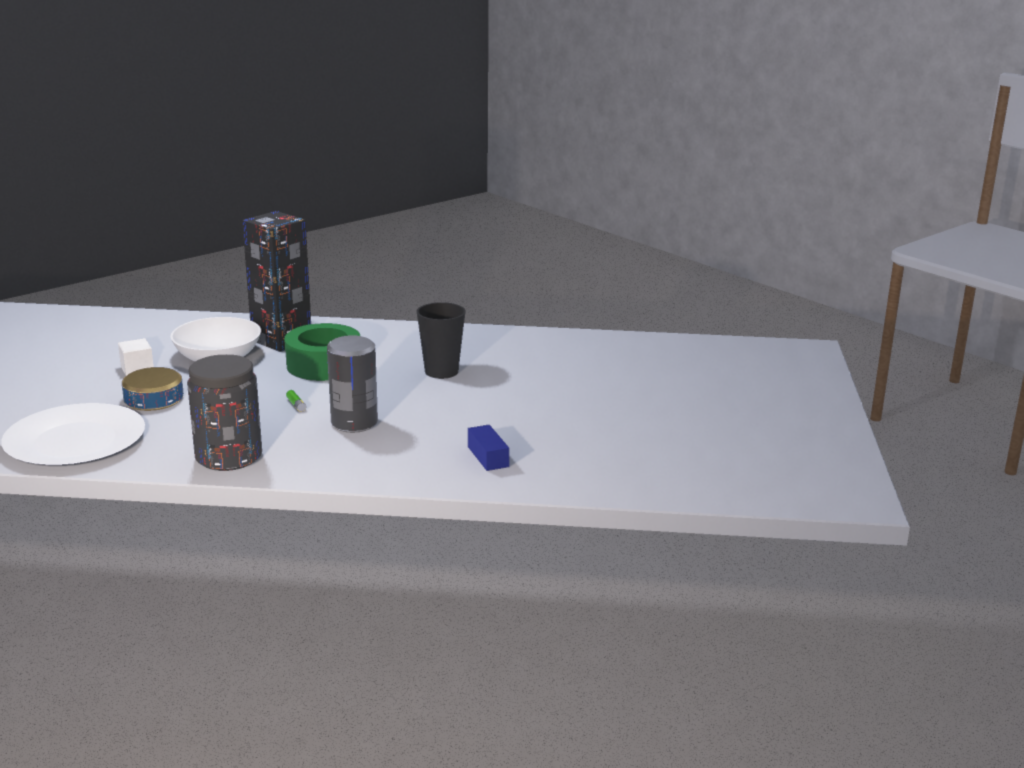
camera distance: the surface at x=690, y=277 less than the can located at x=352, y=383? Return JSON.
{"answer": false}

Of the bowl located at x=215, y=337 and the block located at x=488, y=447, which lies nearer to the camera? Return JSON.
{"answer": "block"}

How far back from the lens is the surface at x=82, y=441 (feet)? Return JSON.
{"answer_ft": 5.6}

Quick one: the surface at x=970, y=109 nearer the lens than the cup located at x=441, y=338? Return JSON.
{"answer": false}

What distance is the surface at x=400, y=415 from the camera at (feet)? Return JSON.
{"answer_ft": 5.9}

Is the surface at x=291, y=261 in excess of 10 ft from the lens? Return JSON.
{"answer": false}

Need depth of the surface at x=221, y=302 from the camera. Give it in feet. Return JSON.
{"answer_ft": 13.1}

Next, the distance between the can located at x=352, y=383 and the surface at x=221, y=302. Give it in feet. Return JSON.
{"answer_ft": 7.9}

